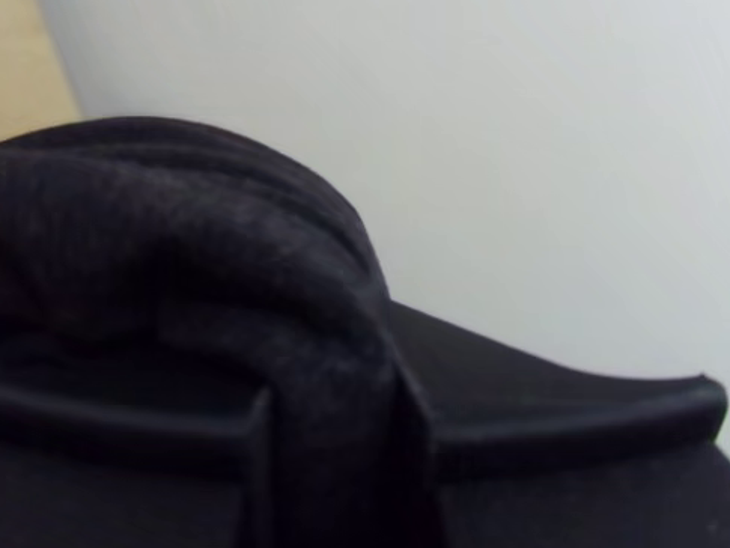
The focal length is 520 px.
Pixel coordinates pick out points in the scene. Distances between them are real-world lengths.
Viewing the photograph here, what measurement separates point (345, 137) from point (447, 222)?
0.355 ft

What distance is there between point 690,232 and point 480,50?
262 mm

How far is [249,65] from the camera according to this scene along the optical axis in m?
0.37

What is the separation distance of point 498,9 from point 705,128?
216 millimetres

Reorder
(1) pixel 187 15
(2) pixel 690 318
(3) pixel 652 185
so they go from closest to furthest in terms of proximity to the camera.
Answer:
1. (1) pixel 187 15
2. (3) pixel 652 185
3. (2) pixel 690 318

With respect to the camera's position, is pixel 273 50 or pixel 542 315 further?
pixel 542 315

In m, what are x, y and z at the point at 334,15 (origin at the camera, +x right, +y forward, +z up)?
(-0.022, 0.347, 0.189)

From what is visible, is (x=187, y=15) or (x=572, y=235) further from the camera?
(x=572, y=235)

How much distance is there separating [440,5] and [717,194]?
12.12 inches

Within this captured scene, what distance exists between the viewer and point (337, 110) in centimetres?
38.1

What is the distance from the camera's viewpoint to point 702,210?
402 millimetres

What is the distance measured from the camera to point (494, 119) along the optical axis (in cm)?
37.8

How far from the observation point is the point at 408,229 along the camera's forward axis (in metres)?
0.42

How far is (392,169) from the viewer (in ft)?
1.31

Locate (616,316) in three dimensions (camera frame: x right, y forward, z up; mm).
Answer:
(239, 456, -50)

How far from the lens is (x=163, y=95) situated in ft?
1.24

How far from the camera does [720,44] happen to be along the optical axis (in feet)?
1.09

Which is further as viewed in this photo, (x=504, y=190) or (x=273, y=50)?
(x=504, y=190)

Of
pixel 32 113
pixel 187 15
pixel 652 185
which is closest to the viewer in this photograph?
pixel 32 113

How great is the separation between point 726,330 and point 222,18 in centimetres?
58.2

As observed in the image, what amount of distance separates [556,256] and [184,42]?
1.175 ft

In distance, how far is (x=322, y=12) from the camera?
347 millimetres

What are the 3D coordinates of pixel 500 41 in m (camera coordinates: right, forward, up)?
(0.104, 0.350, 0.170)
